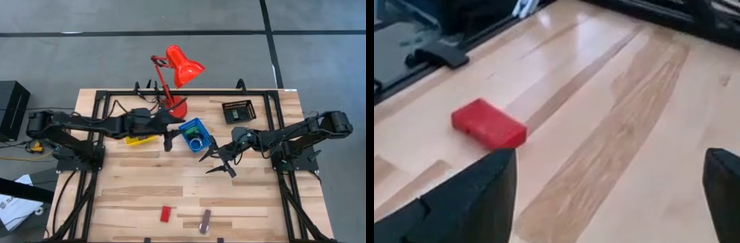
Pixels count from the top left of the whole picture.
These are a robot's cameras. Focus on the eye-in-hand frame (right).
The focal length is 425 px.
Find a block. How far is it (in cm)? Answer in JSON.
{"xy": [490, 122], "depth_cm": 37.1}
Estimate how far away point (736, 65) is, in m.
0.53
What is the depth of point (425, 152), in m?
0.35
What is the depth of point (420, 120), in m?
0.39
